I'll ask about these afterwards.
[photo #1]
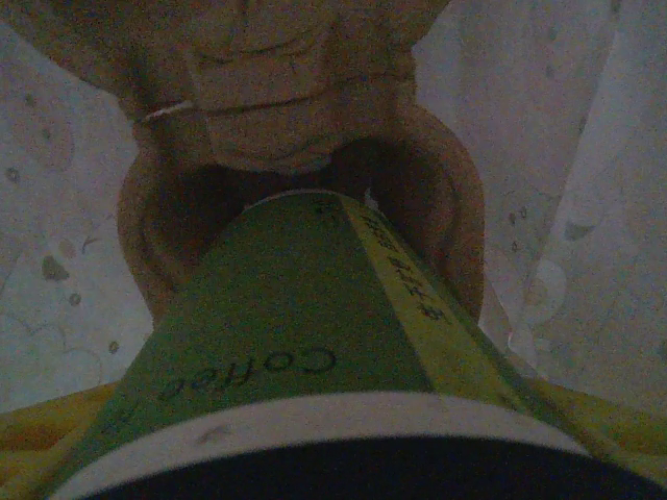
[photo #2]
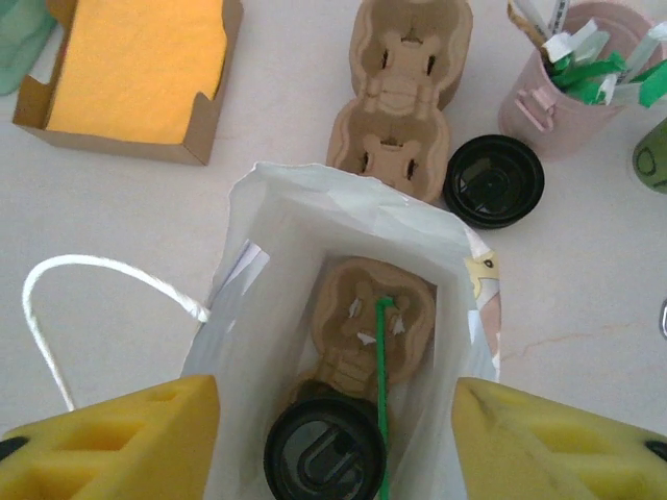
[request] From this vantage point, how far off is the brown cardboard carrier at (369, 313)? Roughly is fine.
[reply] 42 cm.
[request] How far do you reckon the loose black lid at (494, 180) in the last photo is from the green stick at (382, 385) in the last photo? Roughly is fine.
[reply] 23 cm.
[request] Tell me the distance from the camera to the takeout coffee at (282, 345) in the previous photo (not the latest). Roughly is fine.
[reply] 6 cm.
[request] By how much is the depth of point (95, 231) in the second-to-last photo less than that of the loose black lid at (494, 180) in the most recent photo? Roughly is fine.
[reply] 23 cm.
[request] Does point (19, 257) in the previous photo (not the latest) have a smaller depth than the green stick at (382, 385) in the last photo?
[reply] Yep.
